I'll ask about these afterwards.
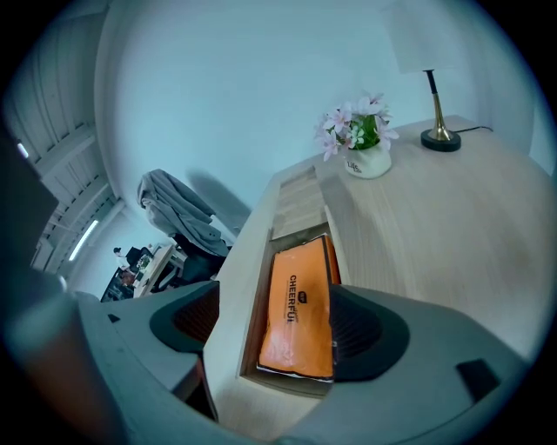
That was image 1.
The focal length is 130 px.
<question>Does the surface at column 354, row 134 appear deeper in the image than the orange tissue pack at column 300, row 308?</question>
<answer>yes</answer>
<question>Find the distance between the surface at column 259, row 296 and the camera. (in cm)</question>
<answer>about 15.9 centimetres</answer>
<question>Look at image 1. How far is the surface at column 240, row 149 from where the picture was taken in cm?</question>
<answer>about 67.4 centimetres</answer>
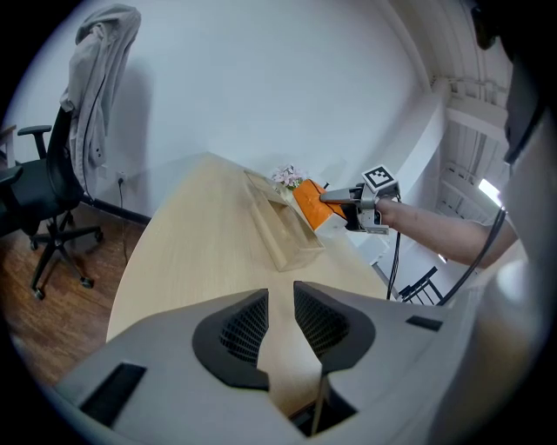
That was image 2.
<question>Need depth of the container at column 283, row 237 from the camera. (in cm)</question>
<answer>about 28.6 centimetres</answer>
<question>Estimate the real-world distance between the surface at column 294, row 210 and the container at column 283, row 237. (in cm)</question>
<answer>about 16.0 centimetres</answer>
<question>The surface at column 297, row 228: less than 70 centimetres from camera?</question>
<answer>yes</answer>
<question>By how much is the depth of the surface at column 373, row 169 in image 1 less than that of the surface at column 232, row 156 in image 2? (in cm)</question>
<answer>47.7 centimetres</answer>
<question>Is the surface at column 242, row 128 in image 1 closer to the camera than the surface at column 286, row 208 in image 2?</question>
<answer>no</answer>
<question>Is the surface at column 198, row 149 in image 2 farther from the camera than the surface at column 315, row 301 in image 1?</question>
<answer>yes</answer>
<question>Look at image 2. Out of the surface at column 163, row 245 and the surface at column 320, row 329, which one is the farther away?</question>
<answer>the surface at column 163, row 245</answer>
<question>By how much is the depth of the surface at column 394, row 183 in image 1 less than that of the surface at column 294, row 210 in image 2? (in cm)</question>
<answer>19.8 centimetres</answer>
